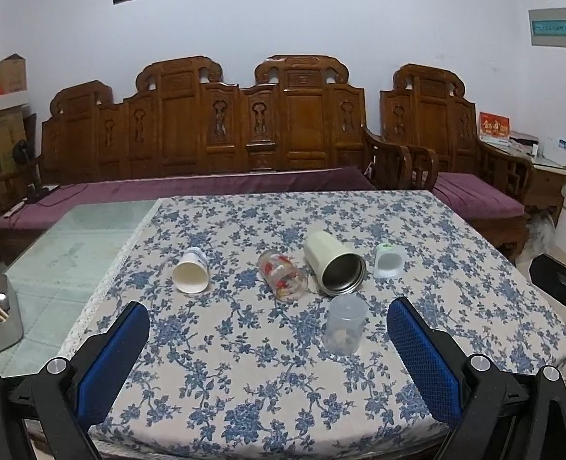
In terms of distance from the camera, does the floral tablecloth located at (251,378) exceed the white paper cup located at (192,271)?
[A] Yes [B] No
B
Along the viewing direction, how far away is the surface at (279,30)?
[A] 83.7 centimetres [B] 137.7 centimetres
B
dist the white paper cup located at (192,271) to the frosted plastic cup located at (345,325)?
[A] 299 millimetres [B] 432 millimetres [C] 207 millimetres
A
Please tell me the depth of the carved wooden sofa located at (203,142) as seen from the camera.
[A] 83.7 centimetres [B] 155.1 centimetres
B
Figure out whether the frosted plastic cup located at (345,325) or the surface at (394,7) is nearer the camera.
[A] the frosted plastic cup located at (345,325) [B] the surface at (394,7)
A
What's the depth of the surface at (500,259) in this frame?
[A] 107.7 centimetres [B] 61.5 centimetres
B
